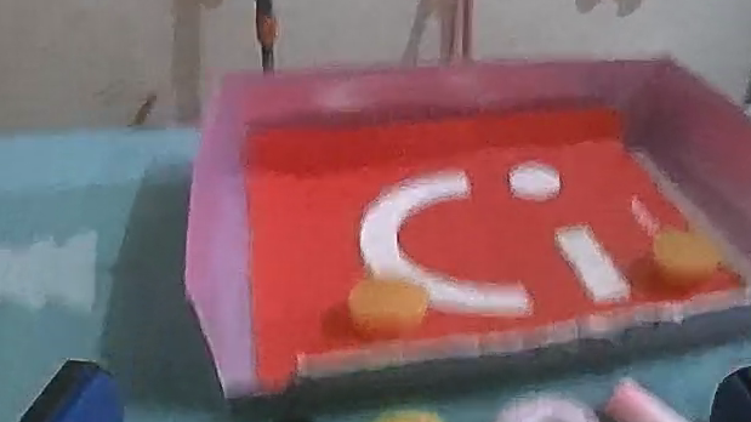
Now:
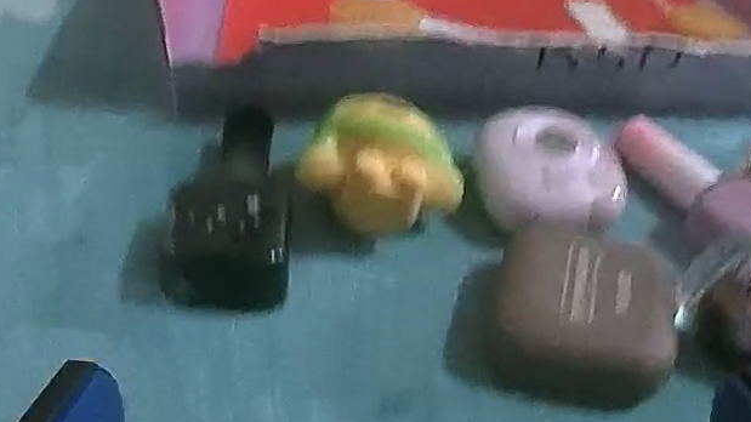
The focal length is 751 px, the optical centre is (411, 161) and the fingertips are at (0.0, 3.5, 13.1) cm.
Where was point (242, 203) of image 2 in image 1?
out of view
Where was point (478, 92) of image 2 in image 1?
[487, 374]
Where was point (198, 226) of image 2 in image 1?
out of view
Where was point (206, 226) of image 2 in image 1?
out of view
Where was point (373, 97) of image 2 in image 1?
[401, 417]
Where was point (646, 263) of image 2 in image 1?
out of view
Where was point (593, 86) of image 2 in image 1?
[585, 358]
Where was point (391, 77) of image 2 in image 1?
[411, 381]
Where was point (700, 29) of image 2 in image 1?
[679, 265]
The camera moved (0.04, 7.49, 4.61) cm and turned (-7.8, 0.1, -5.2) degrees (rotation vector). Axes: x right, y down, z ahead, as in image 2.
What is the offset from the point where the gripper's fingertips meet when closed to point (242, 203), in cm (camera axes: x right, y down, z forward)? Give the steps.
Same point in image 1: out of view, so can't triangulate
Depth by eye ≈ 19.6 cm
Right of the camera = (x - centre x) × depth / focal length = (242 - 411) × 19.6 / 751 = -4.4 cm
Down from the camera = (y - centre y) × depth / focal length = (203 - 161) × 19.6 / 751 = 1.1 cm
Offset = (right, down, depth) - fingertips = (-4.4, 1.1, 19.6) - (0.0, 3.5, 13.1) = (-4.4, -2.4, 6.5) cm
Between the fingers? no
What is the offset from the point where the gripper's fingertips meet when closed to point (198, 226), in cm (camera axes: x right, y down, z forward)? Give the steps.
Same point in image 1: out of view, so can't triangulate
Depth by eye ≈ 18.7 cm
Right of the camera ≈ -5.5 cm
Down from the camera ≈ 1.7 cm
Offset = (right, down, depth) - fingertips = (-5.5, 1.7, 18.7) - (0.0, 3.5, 13.1) = (-5.5, -1.8, 5.6) cm
Between the fingers? no
